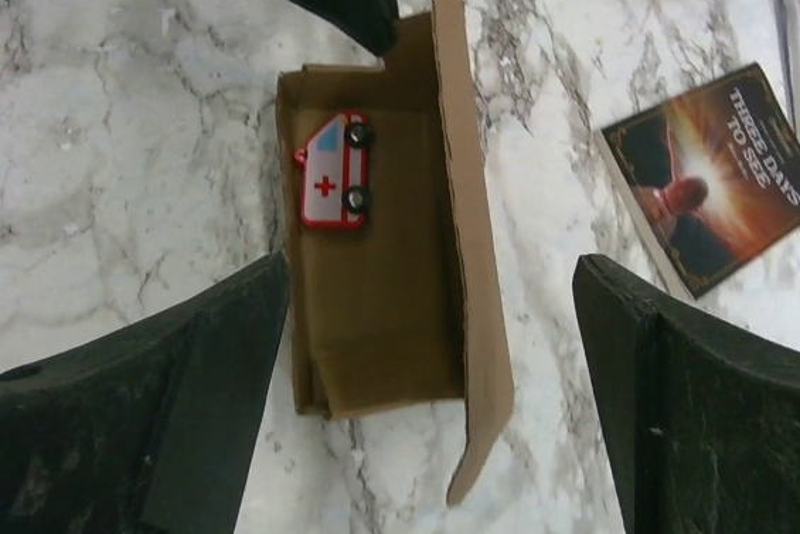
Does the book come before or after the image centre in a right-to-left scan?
Before

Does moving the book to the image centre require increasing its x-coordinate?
No

